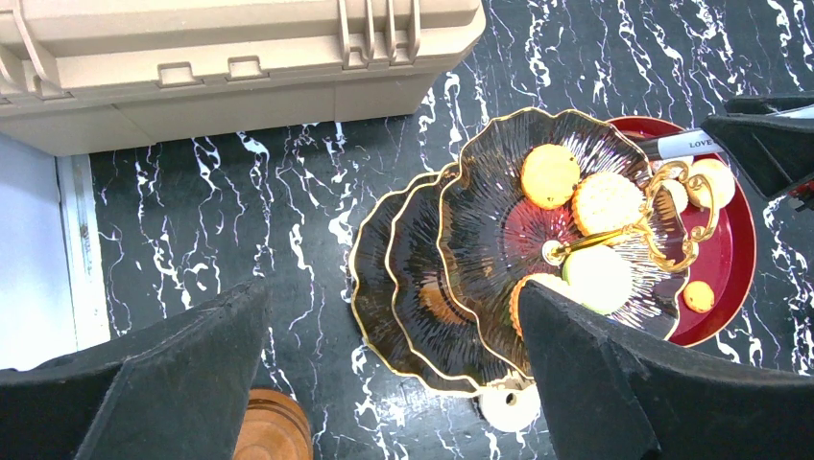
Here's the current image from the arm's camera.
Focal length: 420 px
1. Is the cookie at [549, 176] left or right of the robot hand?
right
